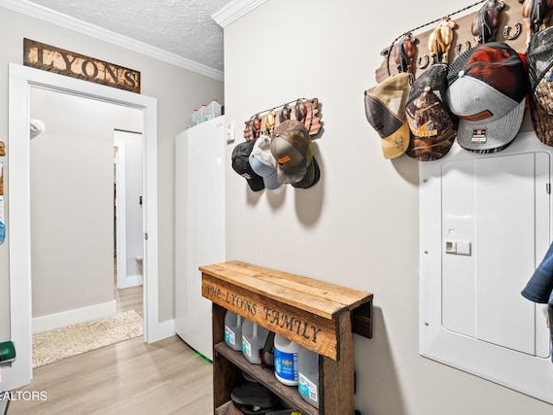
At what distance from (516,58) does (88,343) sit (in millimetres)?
3231

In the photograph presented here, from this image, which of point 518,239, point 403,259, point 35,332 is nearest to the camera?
point 518,239

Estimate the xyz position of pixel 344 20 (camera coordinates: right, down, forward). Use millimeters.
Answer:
(302, -831, 1285)

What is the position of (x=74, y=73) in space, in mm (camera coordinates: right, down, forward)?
(-1479, -980, 2063)

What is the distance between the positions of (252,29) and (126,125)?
2273 millimetres

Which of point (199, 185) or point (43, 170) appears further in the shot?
point (43, 170)

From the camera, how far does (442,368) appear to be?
104 cm

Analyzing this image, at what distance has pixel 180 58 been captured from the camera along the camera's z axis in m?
2.57

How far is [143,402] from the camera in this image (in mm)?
1737

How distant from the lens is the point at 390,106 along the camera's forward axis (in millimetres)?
1012

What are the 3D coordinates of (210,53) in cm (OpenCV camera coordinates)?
(-58, -135, 250)

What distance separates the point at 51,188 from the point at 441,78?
10.8ft

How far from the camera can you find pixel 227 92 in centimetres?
194

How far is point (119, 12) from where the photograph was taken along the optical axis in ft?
6.34

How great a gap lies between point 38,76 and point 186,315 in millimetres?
2051

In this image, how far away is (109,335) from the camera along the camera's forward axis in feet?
8.53

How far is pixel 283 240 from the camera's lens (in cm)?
158

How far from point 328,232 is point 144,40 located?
7.13 feet

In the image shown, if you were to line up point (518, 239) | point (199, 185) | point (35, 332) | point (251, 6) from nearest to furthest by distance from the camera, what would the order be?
point (518, 239) < point (251, 6) < point (199, 185) < point (35, 332)

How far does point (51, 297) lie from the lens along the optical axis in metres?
2.75

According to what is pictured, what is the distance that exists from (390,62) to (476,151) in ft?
1.56

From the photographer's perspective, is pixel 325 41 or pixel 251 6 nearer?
pixel 325 41

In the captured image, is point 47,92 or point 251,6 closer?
point 251,6
